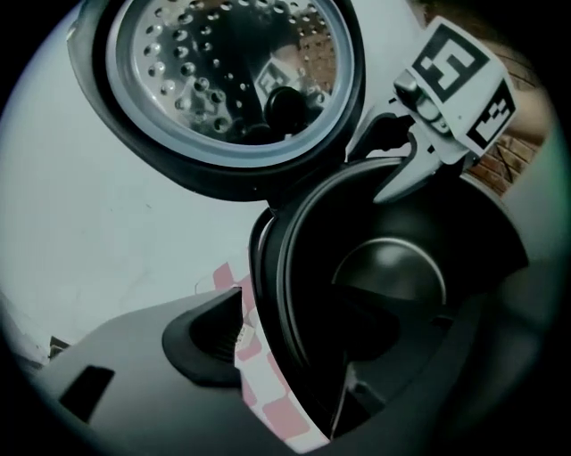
Query: How far off is pixel (x=281, y=215) from whoever took this picture?
Result: 14.2 centimeters.
Query: What's the distance from my viewpoint to pixel (x=370, y=166)?
Result: 12.8 centimeters.
Query: What's the range from the camera to pixel (x=308, y=147)?
Result: 13.8 centimeters.
Query: Please estimate how far pixel (x=214, y=172) lies from pixel (x=376, y=192).
Result: 16.8 centimeters.
Query: pixel (x=214, y=172) vs pixel (x=235, y=272), which is further away
Result: Pixel (x=235, y=272).
Query: Which one is more in the foreground, pixel (x=376, y=192) or pixel (x=199, y=248)?
Result: Pixel (x=376, y=192).
Query: how far is it pixel (x=308, y=147) to pixel (x=235, y=272)
Result: 34.1 centimeters.
Query: Q: distance between pixel (x=199, y=248) and pixel (x=281, y=215)?
Result: 28.9 centimeters.
